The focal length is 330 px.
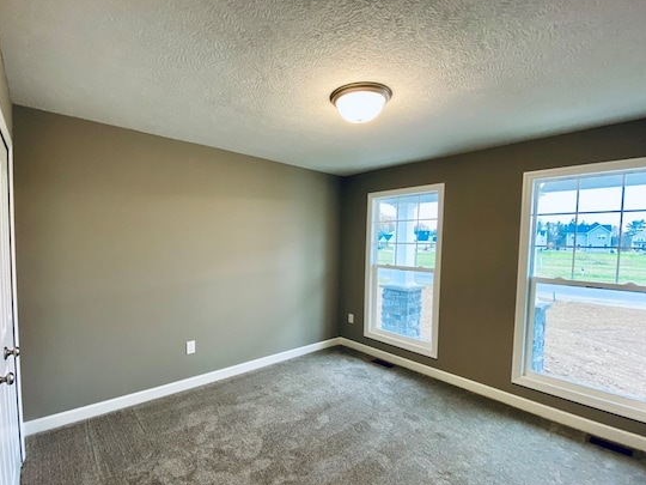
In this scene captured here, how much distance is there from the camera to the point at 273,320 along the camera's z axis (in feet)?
12.5

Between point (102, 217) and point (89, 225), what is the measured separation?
11cm

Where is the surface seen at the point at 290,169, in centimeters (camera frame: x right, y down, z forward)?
(-40, -85, 398)

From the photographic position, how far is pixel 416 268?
153 inches

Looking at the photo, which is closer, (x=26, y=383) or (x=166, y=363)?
(x=26, y=383)

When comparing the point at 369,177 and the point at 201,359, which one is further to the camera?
the point at 369,177

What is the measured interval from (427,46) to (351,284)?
10.5 feet

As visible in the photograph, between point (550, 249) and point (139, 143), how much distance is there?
3.63m

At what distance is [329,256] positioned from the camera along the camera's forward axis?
450 cm

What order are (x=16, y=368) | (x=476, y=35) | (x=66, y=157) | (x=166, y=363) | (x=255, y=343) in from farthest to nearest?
(x=255, y=343) → (x=166, y=363) → (x=66, y=157) → (x=16, y=368) → (x=476, y=35)

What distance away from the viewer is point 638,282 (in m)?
2.58

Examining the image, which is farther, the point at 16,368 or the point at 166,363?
the point at 166,363

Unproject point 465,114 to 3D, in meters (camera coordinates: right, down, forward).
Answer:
(0.99, -0.89, 2.46)

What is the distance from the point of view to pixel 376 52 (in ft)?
5.54

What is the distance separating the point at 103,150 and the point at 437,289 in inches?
133

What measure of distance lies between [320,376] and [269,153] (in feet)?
7.90

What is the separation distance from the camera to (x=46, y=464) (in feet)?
6.38

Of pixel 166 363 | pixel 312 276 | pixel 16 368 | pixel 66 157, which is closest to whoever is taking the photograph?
pixel 16 368

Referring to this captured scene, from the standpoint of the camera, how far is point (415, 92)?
2120 mm

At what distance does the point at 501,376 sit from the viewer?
3131 millimetres

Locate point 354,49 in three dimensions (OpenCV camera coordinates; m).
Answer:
(0.15, -0.92, 1.67)

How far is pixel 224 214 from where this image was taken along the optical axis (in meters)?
3.36

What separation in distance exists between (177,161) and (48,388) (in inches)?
81.8
